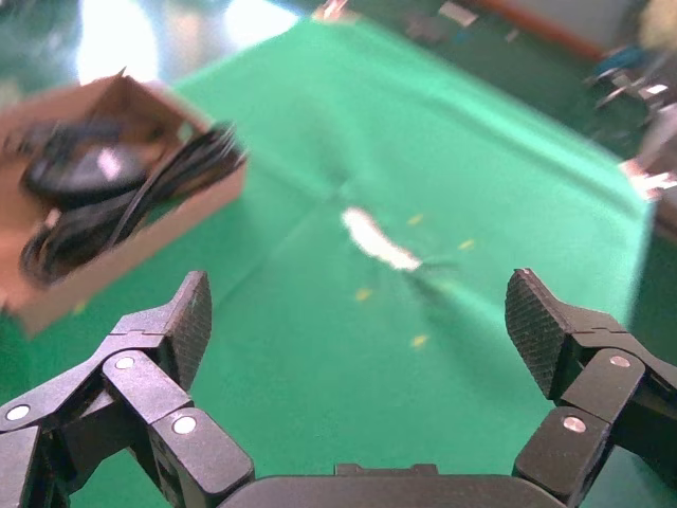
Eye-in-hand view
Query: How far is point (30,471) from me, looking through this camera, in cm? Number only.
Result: 7.5
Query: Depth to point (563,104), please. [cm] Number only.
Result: 216.4
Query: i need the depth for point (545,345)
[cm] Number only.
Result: 12.9
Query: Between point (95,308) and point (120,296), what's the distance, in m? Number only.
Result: 0.020
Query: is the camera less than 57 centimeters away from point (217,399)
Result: Yes
